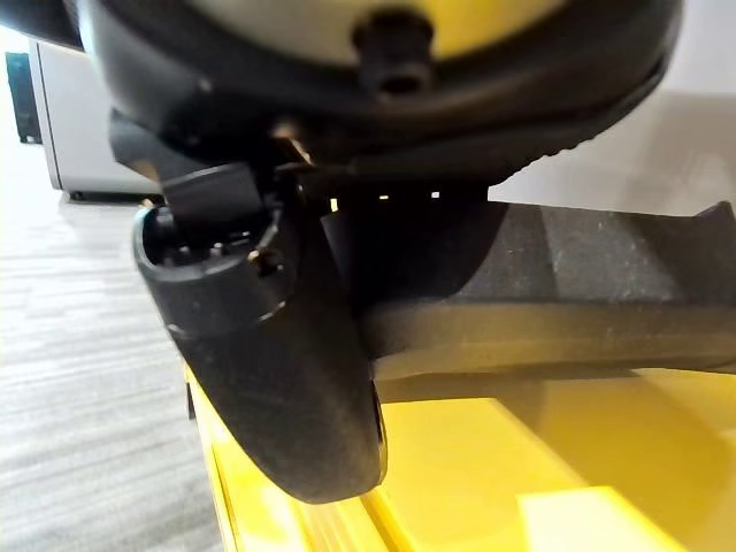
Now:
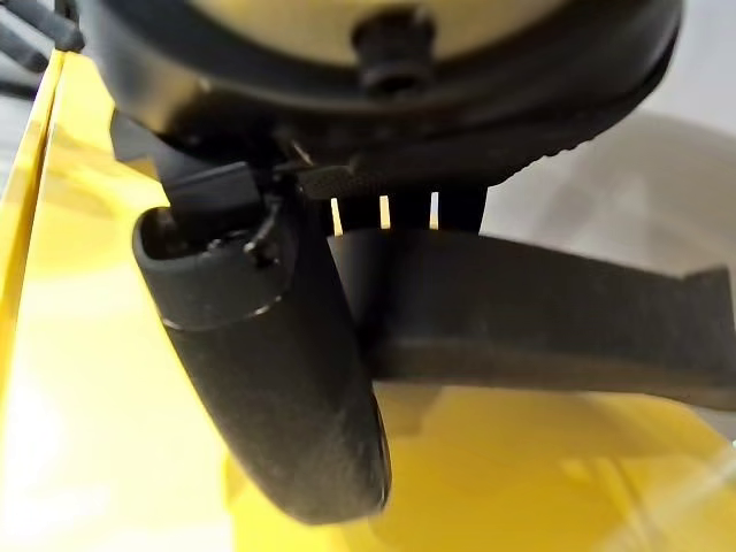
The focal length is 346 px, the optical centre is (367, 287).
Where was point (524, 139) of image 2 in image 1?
on the gripper
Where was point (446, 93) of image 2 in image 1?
on the gripper
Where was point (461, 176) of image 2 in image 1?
on the gripper
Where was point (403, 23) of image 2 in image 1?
on the gripper
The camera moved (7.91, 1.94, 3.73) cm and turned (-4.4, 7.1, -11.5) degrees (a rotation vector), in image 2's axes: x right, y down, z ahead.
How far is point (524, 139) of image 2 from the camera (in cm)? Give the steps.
In image 1: it moves with the camera, so can't triangulate
Depth ~ 6.2 cm
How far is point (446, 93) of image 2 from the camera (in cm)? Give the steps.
In image 1: it moves with the camera, so can't triangulate
Depth ~ 5.2 cm
